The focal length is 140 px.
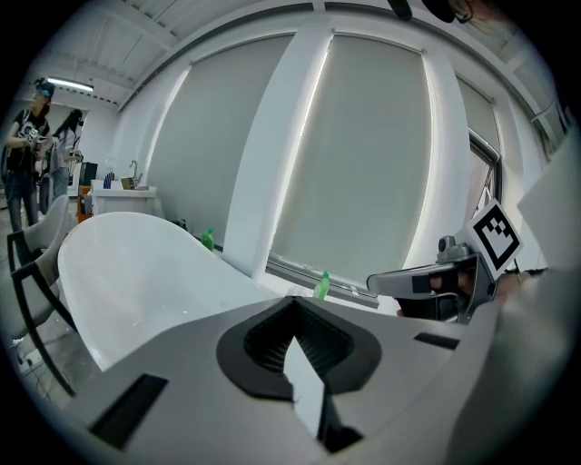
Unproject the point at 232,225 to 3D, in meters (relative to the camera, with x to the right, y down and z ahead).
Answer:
(-0.296, -0.027, 0.662)

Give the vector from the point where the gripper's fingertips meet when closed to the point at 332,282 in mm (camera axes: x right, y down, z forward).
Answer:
(287, 318, 810)

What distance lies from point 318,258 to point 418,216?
612mm

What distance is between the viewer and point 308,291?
84.1 cm

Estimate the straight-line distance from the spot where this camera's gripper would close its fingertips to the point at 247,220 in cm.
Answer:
58.4

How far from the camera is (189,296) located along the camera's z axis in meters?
0.672

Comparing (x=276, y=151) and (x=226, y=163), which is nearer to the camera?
(x=276, y=151)

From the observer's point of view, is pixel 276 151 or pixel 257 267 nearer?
pixel 276 151

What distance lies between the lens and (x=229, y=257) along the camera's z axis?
27.19 inches

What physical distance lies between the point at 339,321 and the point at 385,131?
939 mm

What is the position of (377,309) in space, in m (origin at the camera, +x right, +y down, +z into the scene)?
(0.586, 0.536, 0.772)

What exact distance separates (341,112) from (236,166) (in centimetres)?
73.5

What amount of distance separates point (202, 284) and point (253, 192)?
1.897 ft

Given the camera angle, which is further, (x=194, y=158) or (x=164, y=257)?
(x=194, y=158)

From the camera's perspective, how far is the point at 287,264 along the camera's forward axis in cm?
101.0

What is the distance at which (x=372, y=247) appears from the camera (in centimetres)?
67.3

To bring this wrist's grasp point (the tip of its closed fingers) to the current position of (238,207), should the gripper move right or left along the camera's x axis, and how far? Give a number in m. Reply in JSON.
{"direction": "left", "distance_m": 0.269}

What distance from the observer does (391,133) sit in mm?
568

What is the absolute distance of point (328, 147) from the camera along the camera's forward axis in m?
0.669

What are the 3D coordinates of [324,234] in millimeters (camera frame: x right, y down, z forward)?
(180, 21, 729)

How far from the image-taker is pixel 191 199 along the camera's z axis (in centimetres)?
94.3

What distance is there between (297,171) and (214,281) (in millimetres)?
743

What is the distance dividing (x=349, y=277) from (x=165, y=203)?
5.394ft

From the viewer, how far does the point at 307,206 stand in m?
0.735

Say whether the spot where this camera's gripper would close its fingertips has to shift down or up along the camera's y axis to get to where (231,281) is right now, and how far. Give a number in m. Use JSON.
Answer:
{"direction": "down", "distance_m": 0.192}
